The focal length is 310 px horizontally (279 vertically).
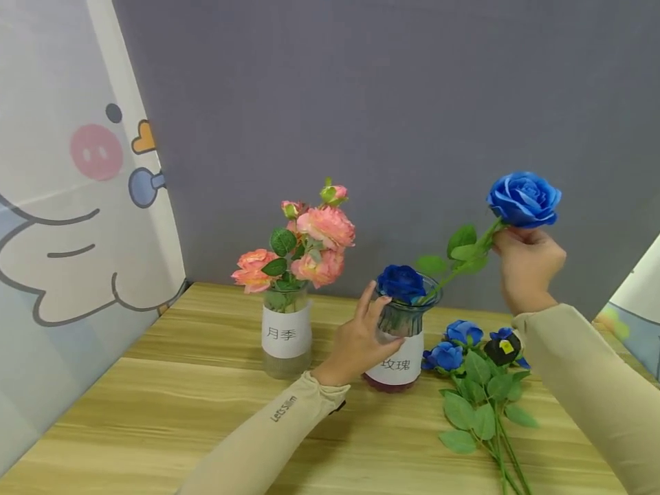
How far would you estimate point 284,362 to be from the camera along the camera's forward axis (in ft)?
1.76

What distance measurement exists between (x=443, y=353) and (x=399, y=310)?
186 mm

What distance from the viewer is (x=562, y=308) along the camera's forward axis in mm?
268

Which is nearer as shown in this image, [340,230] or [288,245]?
[340,230]

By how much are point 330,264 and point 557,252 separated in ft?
0.87

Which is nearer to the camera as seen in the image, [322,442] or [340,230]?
[340,230]

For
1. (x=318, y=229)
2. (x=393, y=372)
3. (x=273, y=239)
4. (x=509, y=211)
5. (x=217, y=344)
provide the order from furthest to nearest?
(x=217, y=344), (x=393, y=372), (x=273, y=239), (x=318, y=229), (x=509, y=211)

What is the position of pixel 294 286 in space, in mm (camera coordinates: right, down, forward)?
(-48, 60, 437)

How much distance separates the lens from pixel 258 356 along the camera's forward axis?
22.68 inches

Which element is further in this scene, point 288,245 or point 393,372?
point 393,372

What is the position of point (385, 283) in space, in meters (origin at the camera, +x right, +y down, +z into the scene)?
(0.075, 0.055, 0.415)

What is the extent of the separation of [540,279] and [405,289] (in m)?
0.16

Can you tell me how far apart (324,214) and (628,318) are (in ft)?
2.40

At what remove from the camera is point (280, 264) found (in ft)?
1.42

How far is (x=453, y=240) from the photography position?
0.40 metres

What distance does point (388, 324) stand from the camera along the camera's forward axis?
463mm

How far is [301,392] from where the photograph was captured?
0.38 m

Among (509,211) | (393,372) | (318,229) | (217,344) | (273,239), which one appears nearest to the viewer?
(509,211)

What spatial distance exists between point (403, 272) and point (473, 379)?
0.884 feet

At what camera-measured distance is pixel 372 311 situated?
1.360 ft

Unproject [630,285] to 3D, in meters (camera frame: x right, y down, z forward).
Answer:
(0.647, 0.091, 0.594)

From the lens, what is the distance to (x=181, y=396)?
20.07 inches

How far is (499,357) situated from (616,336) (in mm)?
564
